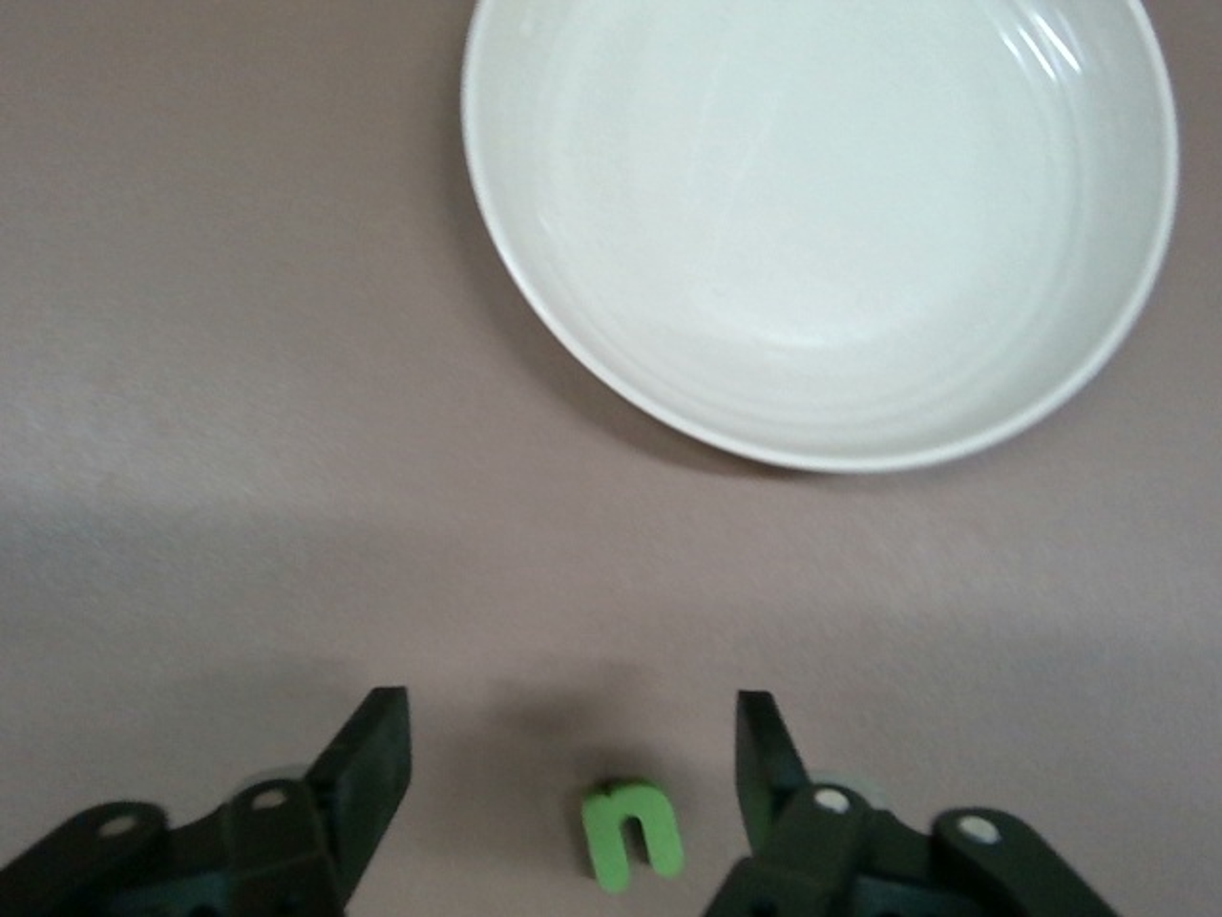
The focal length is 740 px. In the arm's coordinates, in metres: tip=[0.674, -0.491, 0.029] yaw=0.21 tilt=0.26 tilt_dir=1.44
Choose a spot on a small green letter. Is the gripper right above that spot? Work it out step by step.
Small green letter: pixel (638, 801)
Going straight down, the gripper lands at: (567, 719)
Error right in the image ≈ 0.017 m
Error up in the image ≈ -0.019 m
Image right, in the arm's axes = (cos(yaw), sin(yaw)) = (cos(0.21), sin(0.21)) = (0.978, 0.208)
Image up, in the arm's axes = (-sin(yaw), cos(yaw)) = (-0.208, 0.978)
Move = error right × image right + error up × image up = 0.017 × (0.978, 0.208) + (-0.019) × (-0.208, 0.978) = (0.021, -0.015) m
Target = tip + move = (0.674, -0.491) + (0.021, -0.015) = (0.695, -0.506) m
Length of the move = √(0.021² + (-0.015)²) = 0.026 m
Lined up (within 0.02 m)? 0.026 ≥ 0.02, so no
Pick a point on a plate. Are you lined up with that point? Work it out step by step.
Plate: pixel (846, 237)
Going straight down, the gripper lands at: (567, 719)
Error right in the image ≈ 0.084 m
Error up in the image ≈ 0.136 m
Image right, in the arm's axes = (cos(yaw), sin(yaw)) = (cos(0.21), sin(0.21)) = (0.978, 0.208)
Image up, in the arm's axes = (-sin(yaw), cos(yaw)) = (-0.208, 0.978)
Move = error right × image right + error up × image up = 0.084 × (0.978, 0.208) + 0.136 × (-0.208, 0.978) = (0.054, 0.150) m
Target = tip + move = (0.674, -0.491) + (0.054, 0.150) = (0.728, -0.341) m
Length of the move = √(0.054² + 0.150²) = 0.159 m
Lined up (within 0.02 m)? 0.159 ≥ 0.02, so no
